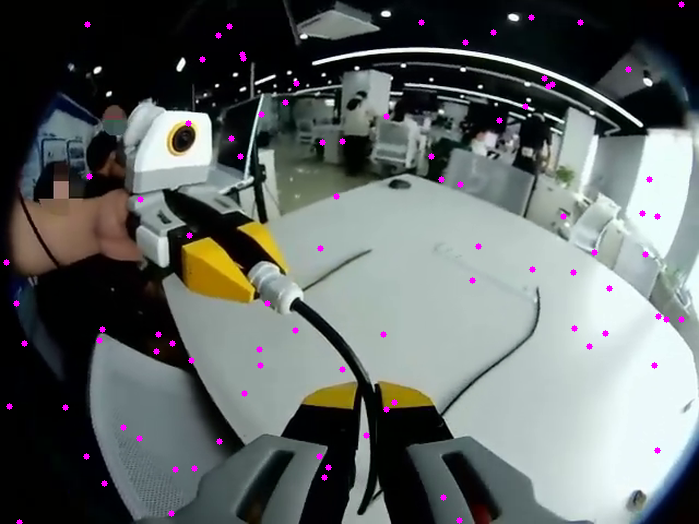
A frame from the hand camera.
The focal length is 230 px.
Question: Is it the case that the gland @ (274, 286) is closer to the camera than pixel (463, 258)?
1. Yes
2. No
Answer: 1

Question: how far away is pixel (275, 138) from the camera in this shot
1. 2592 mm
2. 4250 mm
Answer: 2

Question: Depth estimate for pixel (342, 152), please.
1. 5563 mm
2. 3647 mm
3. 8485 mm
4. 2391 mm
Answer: 2

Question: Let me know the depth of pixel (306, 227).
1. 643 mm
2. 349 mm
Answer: 1

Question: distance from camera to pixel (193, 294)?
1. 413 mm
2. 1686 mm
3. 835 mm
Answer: 1

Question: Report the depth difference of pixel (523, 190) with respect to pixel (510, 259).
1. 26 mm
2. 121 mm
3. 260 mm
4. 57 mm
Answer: 3

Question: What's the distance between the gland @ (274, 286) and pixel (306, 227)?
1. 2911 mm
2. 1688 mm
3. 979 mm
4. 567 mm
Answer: 4

